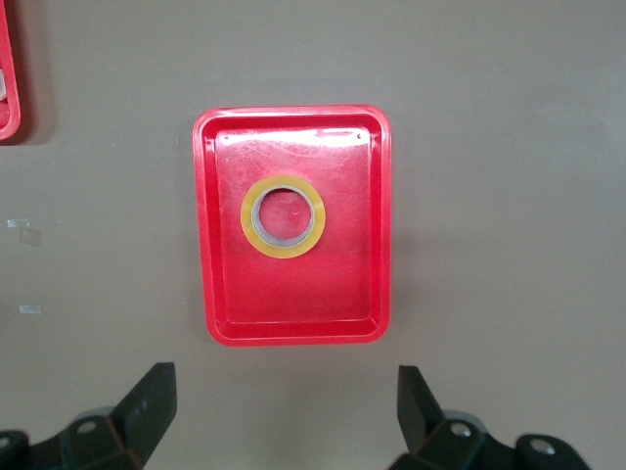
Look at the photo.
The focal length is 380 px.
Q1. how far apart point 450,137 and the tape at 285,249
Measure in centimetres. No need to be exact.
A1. 28cm.

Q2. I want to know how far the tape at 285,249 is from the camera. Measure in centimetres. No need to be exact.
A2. 50cm.

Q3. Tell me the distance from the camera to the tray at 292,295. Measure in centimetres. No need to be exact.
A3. 57cm.

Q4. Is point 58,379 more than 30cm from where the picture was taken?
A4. Yep.

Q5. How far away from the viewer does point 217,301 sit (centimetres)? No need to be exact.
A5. 55cm.

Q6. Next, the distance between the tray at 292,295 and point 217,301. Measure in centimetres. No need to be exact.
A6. 11cm.

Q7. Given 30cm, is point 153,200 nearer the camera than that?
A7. Nope.

